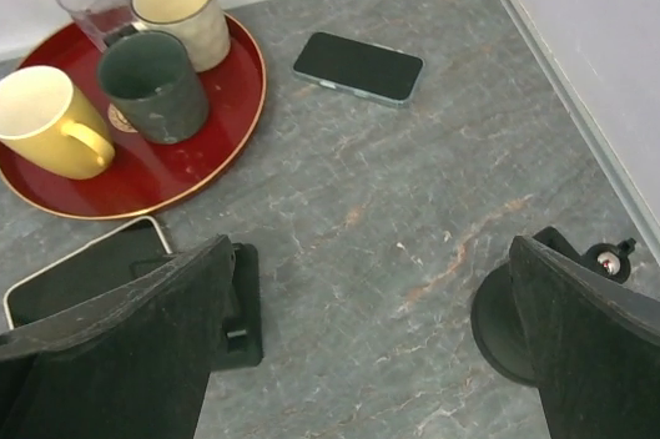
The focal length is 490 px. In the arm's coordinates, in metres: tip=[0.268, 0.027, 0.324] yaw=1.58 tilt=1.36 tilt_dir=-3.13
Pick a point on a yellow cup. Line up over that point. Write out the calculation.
Yellow cup: pixel (35, 110)
Where the gripper would land: (386, 374)
Gap right in the image ≈ -0.325 m
Gap up in the image ≈ 0.224 m
Image right, in the arm's axes = (cos(yaw), sin(yaw)) = (cos(1.58), sin(1.58)) = (-0.009, 1.000)
Image up, in the arm's axes = (-sin(yaw), cos(yaw)) = (-1.000, -0.009)
Move = gap right × image right + gap up × image up = -0.325 × (-0.009, 1.000) + 0.224 × (-1.000, -0.009) = (-0.221, -0.327) m
Goal = tip + move = (0.268, 0.027) + (-0.221, -0.327) = (0.047, -0.300) m
Distance to move = √((-0.221)² + (-0.327)²) = 0.395 m
Lined up before the move (within 0.02 m)? 0.395 ≥ 0.02, so no
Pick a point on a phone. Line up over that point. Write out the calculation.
Phone: pixel (368, 71)
Where the gripper would land: (386, 374)
Gap right in the image ≈ -0.015 m
Gap up in the image ≈ 0.332 m
Image right, in the arm's axes = (cos(yaw), sin(yaw)) = (cos(1.58), sin(1.58)) = (-0.009, 1.000)
Image up, in the arm's axes = (-sin(yaw), cos(yaw)) = (-1.000, -0.009)
Move = gap right × image right + gap up × image up = -0.015 × (-0.009, 1.000) + 0.332 × (-1.000, -0.009) = (-0.332, -0.018) m
Goal = tip + move = (0.268, 0.027) + (-0.332, -0.018) = (-0.064, 0.009) m
Distance to move = √((-0.332)² + (-0.018)²) = 0.332 m
Lined up before the move (within 0.02 m)? 0.332 ≥ 0.02, so no
